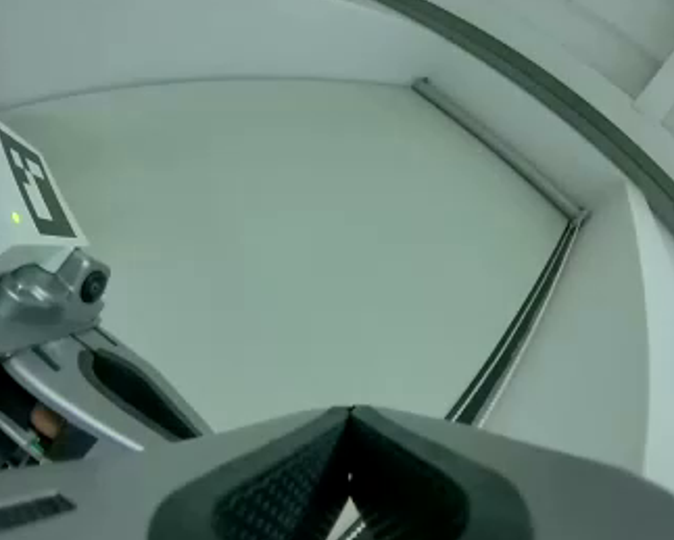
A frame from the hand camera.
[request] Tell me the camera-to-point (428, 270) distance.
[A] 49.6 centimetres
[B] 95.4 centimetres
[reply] A
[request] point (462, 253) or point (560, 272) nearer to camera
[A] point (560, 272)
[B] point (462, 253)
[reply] B
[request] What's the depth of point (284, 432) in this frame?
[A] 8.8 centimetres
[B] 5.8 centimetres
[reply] A
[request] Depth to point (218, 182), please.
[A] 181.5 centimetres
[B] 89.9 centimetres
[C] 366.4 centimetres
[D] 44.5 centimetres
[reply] D
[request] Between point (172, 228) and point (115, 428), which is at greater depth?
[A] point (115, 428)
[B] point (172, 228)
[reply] B
